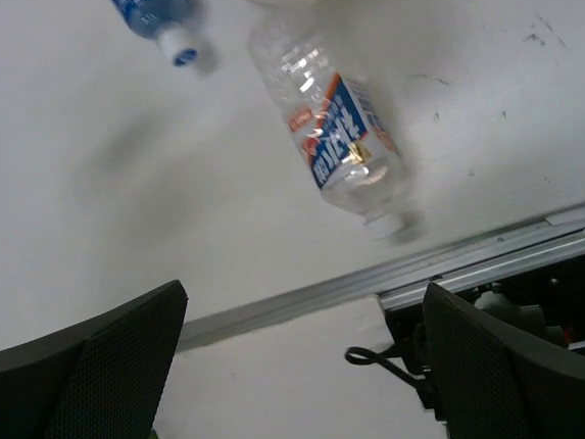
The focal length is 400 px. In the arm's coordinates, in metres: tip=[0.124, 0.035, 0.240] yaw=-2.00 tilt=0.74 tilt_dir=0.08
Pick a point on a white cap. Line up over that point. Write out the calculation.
White cap: pixel (175, 41)
Spot straight below the gripper: (418, 202)
Offset right in the image ~ -0.224 m
Offset up in the image ~ 0.142 m
Image right, in the arm's axes = (cos(yaw), sin(yaw)) = (cos(-2.00), sin(-2.00)) = (-0.416, -0.909)
Image up, in the arm's axes = (-sin(yaw), cos(yaw)) = (0.909, -0.416)
Move = offset right * image right + offset up * image up = -0.224 * (-0.416, -0.909) + 0.142 * (0.909, -0.416) = (0.222, 0.145) m
Goal = tip + move = (0.124, 0.035) + (0.222, 0.145) = (0.346, 0.180) m
Distance to move = sqrt(0.222**2 + 0.145**2) = 0.265 m
Lined up before the move (within 0.02 m)? 0.265 >= 0.02, so no
